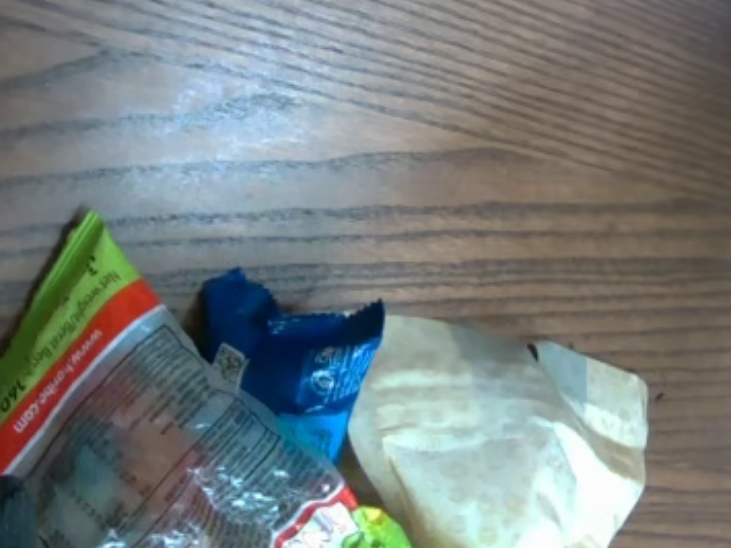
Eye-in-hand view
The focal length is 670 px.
**Question:** Gripper needs to go left or right to reach the packet at pixel (213,546)?
**Answer:** Left

**Question:** Tell me how much farther the gripper must advance to line up with the packet at pixel (213,546).
**Answer:** 1.8 inches

